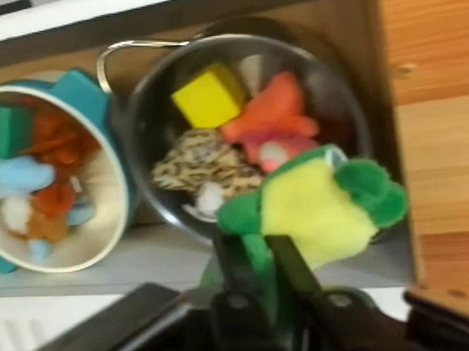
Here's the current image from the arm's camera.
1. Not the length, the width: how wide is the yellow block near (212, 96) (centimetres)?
Just about 3.7 centimetres.
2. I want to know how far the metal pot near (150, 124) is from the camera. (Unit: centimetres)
About 34.6 centimetres from the camera.
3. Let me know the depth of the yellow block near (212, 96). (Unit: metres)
It's about 0.343 metres away.
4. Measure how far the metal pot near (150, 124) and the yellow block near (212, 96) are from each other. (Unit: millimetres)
roughly 39 millimetres
